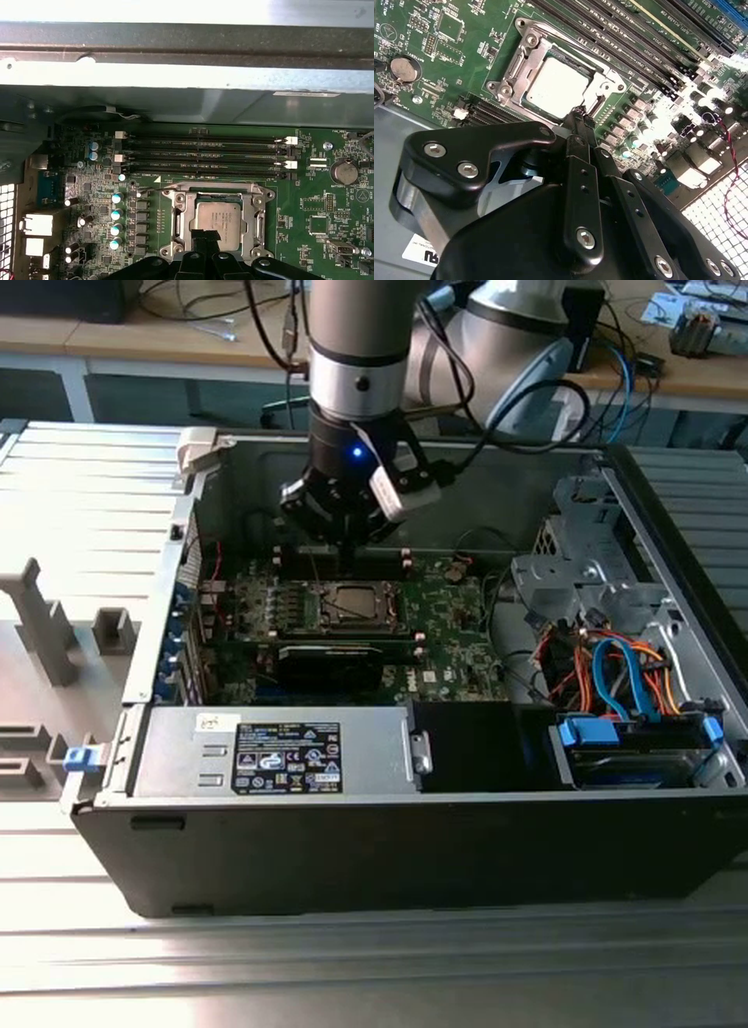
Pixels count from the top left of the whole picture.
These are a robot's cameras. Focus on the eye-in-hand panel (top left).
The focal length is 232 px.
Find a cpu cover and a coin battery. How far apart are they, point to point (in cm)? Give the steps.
Cpu cover: at (176, 216), depth: about 20.7 cm
Coin battery: at (344, 171), depth: about 20.3 cm
Gap in the image plane: about 15.5 cm
Depth gap = 20.7 - 20.3 = 0.4 cm
Straight-line distance = sqrt(gap in the image plane^2 + depth gap^2) = sqrt(15.5^2 + 0.4^2) = 15.5 cm
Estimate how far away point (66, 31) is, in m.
0.066
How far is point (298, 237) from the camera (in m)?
0.208
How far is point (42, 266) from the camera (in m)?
0.197
